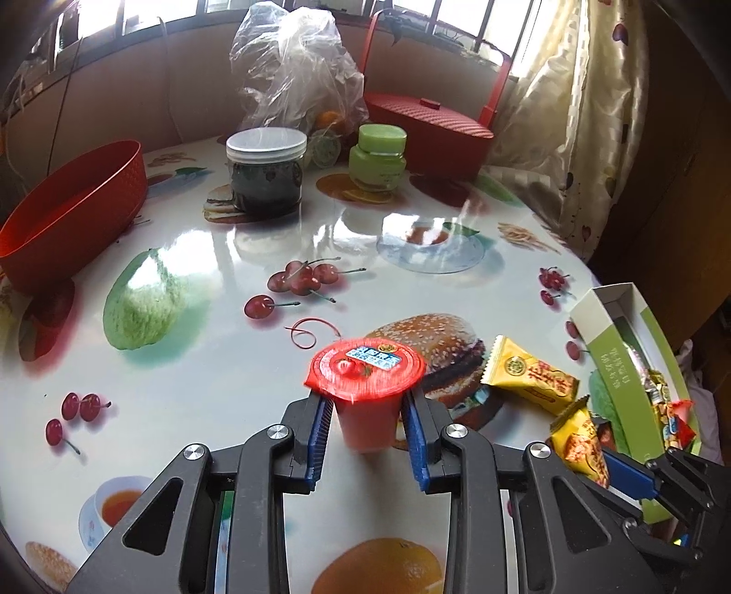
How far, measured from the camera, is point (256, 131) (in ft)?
0.68

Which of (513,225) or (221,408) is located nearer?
(221,408)

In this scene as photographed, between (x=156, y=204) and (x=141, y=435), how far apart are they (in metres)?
0.23

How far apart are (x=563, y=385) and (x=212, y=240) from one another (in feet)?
0.90

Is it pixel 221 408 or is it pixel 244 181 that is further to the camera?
pixel 244 181

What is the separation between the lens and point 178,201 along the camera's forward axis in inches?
8.64

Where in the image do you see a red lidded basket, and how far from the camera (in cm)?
(429, 124), 28.2 cm

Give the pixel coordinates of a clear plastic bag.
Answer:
[292, 69]

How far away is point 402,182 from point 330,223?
131 millimetres

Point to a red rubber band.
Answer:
(306, 335)

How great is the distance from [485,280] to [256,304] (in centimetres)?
17.9

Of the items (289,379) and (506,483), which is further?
(289,379)

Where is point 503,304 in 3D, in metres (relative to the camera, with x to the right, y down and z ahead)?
(0.114, -0.001, 0.206)

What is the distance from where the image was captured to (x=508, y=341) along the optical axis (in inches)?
6.72

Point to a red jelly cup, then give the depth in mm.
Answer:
(365,393), 94 mm

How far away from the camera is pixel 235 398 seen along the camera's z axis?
0.13 meters

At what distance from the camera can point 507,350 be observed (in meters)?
0.17

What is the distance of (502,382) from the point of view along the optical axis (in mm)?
151

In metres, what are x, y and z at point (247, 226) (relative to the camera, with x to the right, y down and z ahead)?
(-0.094, -0.066, 0.209)

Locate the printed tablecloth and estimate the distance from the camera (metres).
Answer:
(205, 366), 0.134 metres

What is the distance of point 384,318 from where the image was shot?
0.581ft

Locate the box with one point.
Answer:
(612, 347)

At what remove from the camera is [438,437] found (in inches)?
2.94
